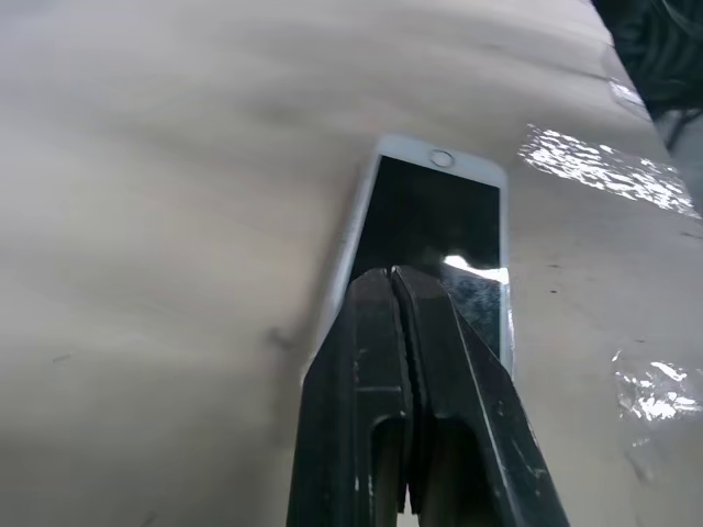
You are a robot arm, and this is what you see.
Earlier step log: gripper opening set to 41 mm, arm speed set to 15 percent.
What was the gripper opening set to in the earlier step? 41 mm
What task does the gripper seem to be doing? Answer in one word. Grasping
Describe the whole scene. A white smartphone with a dark screen lies on a pale, smudged surface, with the tips of a black gripper in front of it. Shiny strips that look like clear tape are stuck to the surface on the right. Something dark is partly visible in the top right corner.
In this picture, how far from the camera is the screen at x=433, y=226? I'd estimate 0.162 m.
Compute the norm of the vector from the point at x=569, y=76 to the point at x=602, y=245. The distance is about 0.179 m.
Between the point at x=637, y=455 and the screen at x=433, y=226, how far is it? It comes to 0.095 m.
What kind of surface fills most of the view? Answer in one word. Table
Guess how far the point at x=602, y=245 is from the lens. About 0.182 m.
